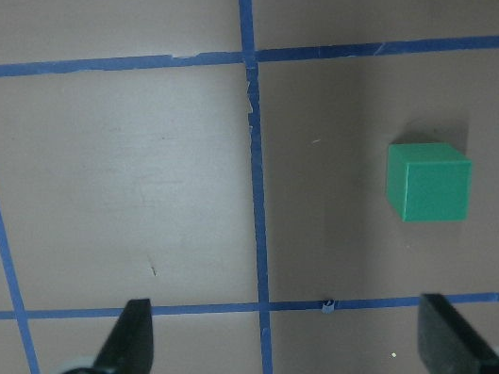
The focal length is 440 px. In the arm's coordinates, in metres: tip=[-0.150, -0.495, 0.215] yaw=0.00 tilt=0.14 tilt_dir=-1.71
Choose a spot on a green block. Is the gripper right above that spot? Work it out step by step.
Green block: pixel (428, 173)
Where the gripper would land: (268, 150)
Offset right in the image ≈ 0.119 m
Offset up in the image ≈ -0.007 m
Image right, in the arm's axes = (cos(yaw), sin(yaw)) = (cos(0.00), sin(0.00)) = (1.000, 0.000)
Image up, in the arm's axes = (-sin(yaw), cos(yaw)) = (0.000, 1.000)
Move = offset right × image right + offset up × image up = 0.119 × (1.000, 0.000) + (-0.007) × (0.000, 1.000) = (0.119, -0.007) m
New position = tip + move = (-0.150, -0.495) + (0.119, -0.007) = (-0.031, -0.502) m
Length of the move = √(0.119² + (-0.007)²) = 0.119 m
Lined up (within 0.02 m)? 0.119 ≥ 0.02, so no
